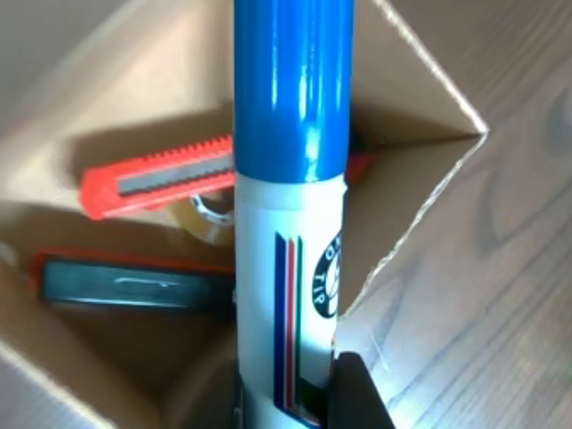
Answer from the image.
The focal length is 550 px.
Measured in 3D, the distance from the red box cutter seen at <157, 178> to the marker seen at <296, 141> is 20.2 cm.
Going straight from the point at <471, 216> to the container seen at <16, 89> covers 28.1 cm.
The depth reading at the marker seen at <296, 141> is 6.6 cm.
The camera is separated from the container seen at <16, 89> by 17.4 cm.
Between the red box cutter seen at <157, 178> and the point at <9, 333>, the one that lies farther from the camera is the red box cutter seen at <157, 178>.
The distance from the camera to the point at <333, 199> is 7.1 cm.
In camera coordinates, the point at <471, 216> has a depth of 35.9 cm.
